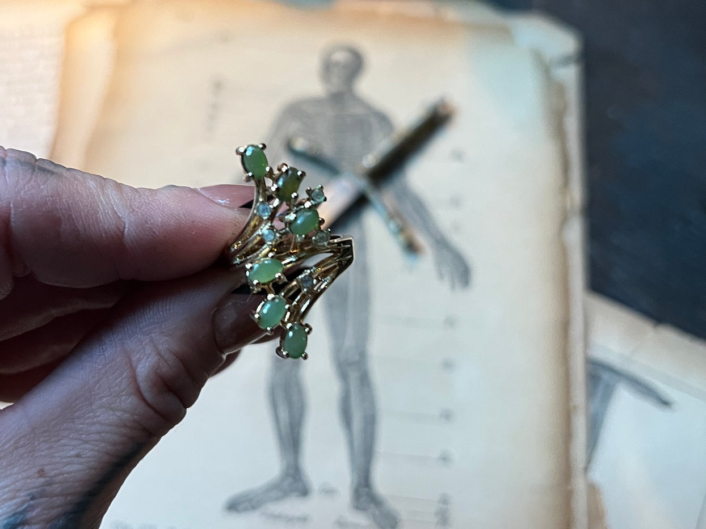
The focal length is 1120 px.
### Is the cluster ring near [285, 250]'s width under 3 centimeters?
yes

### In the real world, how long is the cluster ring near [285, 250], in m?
0.030 meters

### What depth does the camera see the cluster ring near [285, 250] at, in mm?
153 millimeters

